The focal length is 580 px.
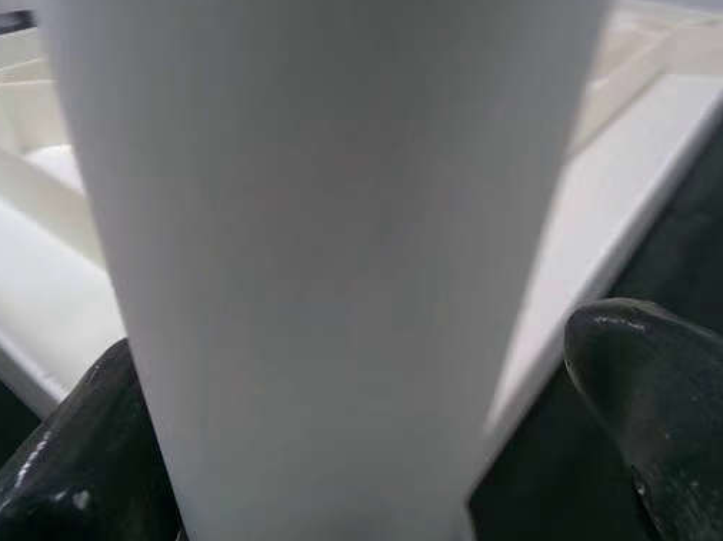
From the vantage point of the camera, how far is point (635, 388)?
3.03 inches

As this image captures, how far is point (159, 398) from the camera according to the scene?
6.2cm

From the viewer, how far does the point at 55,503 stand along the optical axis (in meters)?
0.055

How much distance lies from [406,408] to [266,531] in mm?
22

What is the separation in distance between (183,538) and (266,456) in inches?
0.83

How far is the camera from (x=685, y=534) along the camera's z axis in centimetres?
6.6

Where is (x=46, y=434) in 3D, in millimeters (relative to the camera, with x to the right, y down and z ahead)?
(-34, 18, 62)

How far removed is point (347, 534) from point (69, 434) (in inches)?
1.24

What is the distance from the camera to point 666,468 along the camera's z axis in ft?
0.228

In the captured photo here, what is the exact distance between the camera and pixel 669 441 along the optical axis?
2.73 inches

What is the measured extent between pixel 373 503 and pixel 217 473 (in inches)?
0.67

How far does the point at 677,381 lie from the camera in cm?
7.0

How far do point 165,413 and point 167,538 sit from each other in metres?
0.014

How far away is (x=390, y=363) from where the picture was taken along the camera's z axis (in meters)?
0.054

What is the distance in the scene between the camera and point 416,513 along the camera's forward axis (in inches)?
2.56

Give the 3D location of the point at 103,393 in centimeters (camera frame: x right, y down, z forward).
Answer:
(-2.9, 1.4, 6.4)

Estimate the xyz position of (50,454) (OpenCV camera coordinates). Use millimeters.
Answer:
(-32, 19, 59)

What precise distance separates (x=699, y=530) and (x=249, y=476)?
0.050m
